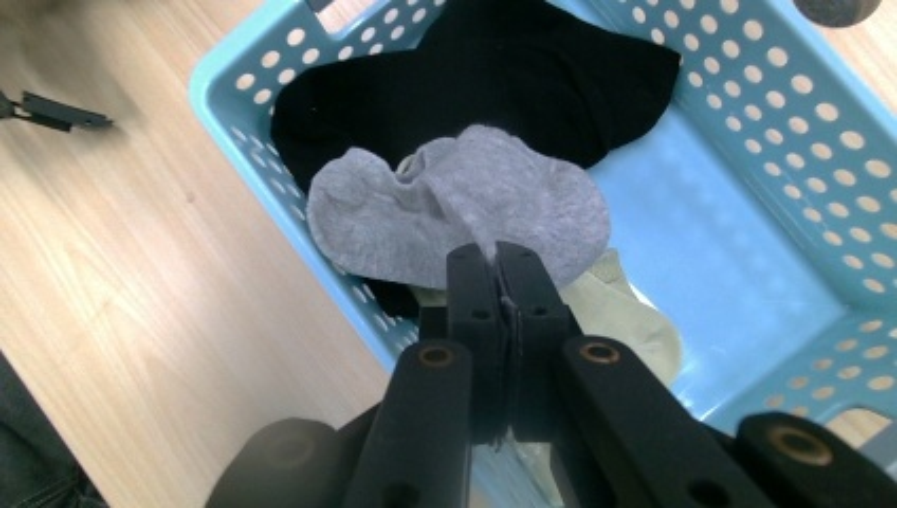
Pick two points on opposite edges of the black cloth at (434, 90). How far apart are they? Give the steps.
True size ≈ 20.7 cm
Edges: (275, 105), (677, 69)
Apparent size = √((677 - 275)² + (105 - 69)²) = 404 px
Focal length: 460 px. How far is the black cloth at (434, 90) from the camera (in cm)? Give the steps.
Distance from the camera = focal length · true size / apparent size = 460 · 20.7 / 404 = 23.6 cm
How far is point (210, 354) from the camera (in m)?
0.271
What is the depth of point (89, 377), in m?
0.276
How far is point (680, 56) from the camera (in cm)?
23.7
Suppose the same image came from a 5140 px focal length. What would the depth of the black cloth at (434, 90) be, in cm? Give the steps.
Distance from the camera = focal length · true size / apparent size = 5140 · 20.7 / 404 = 263.4 cm
